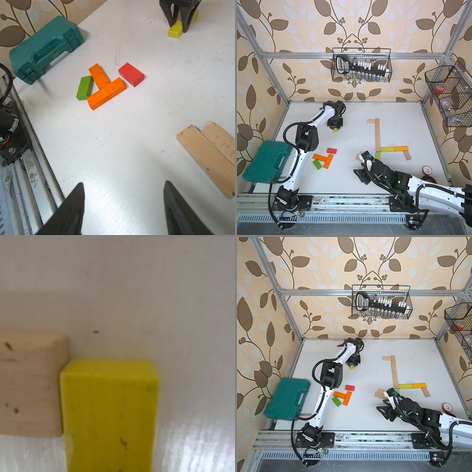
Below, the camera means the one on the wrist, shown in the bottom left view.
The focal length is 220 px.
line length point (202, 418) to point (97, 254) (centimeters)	5.8
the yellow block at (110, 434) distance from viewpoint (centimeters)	6.4
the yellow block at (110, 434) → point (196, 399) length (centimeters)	3.1
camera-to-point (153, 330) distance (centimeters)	6.8
